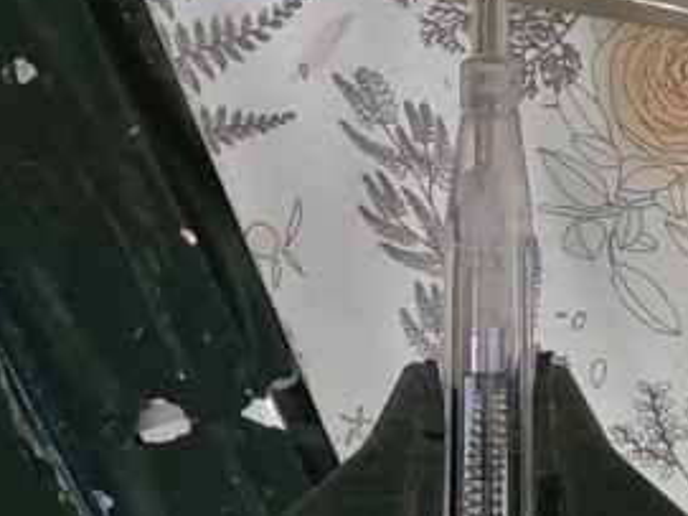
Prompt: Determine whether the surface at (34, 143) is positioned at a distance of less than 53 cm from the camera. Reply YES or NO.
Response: YES

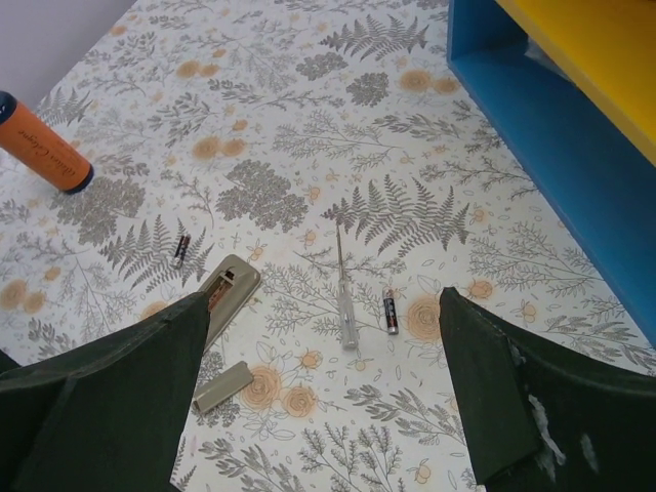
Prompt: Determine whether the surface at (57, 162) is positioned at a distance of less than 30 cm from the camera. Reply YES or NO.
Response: NO

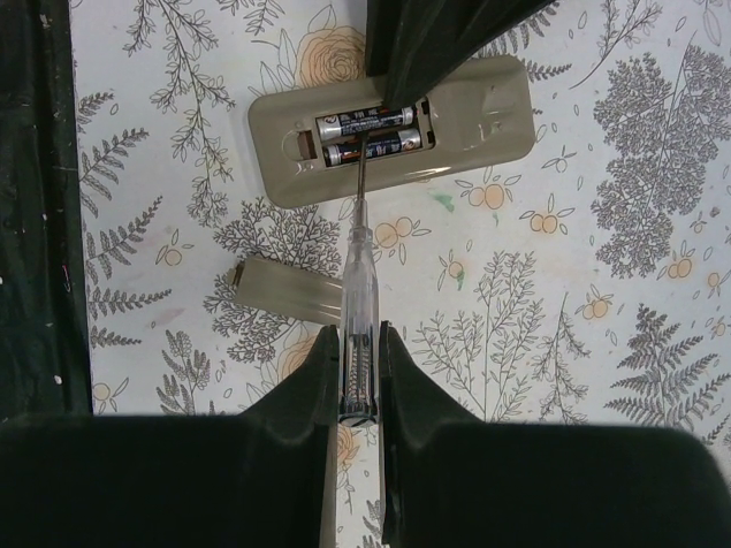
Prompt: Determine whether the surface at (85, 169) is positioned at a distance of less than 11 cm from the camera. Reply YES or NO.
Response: NO

